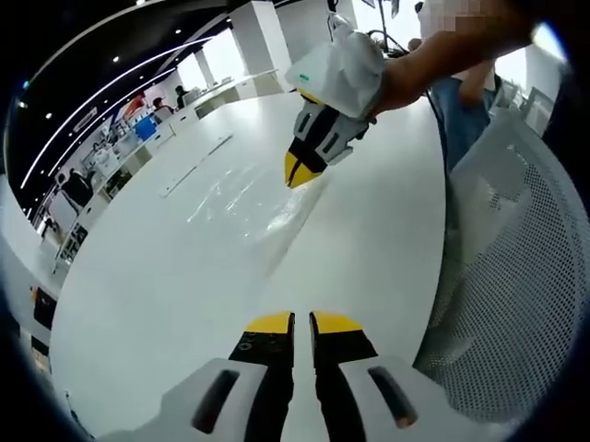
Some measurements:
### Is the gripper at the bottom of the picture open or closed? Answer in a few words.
Nearly closed, with a narrow gap

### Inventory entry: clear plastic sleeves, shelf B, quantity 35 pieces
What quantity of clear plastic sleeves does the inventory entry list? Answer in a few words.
35 pieces

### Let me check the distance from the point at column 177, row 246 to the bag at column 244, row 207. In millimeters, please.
About 142 mm

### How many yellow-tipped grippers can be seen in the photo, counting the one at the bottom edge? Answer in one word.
Two

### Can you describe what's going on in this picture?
In a wide fisheye view of an office, a person holds a yellow-tipped gripper over a white table with a clear plastic item on it, while another gripper points in from the bottom edge.

